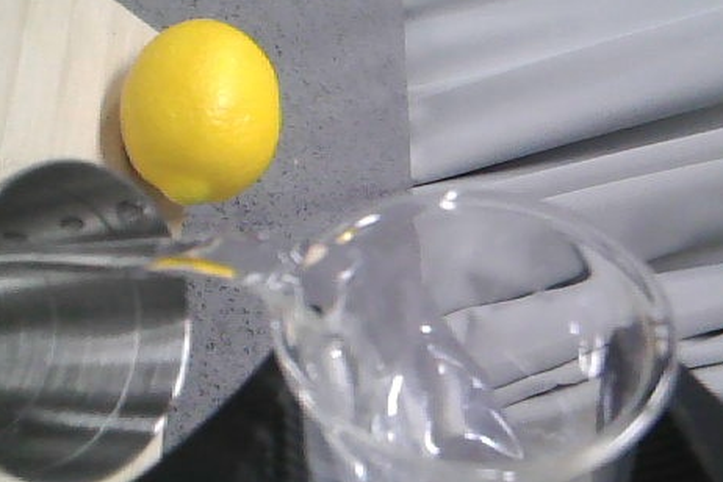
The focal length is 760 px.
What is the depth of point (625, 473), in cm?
10.1
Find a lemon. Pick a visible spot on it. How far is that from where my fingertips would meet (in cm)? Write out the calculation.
Where the fingertips would meet: pixel (479, 387), depth ≈ 11.7 cm
Lemon: pixel (199, 93), depth ≈ 31.1 cm
Ahead = object depth − fingertip depth = 31.1 − 11.7 = 19.4 cm
Right of the fingertips ≈ -11.2 cm
Down from the fingertips ≈ -6.7 cm
Total distance = √(ahead² + right² + down²) = √(19.4² + (-11.2)² + (-6.7)²) = 23.4 cm
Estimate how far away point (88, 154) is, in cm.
31.5
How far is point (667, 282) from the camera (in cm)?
60.1
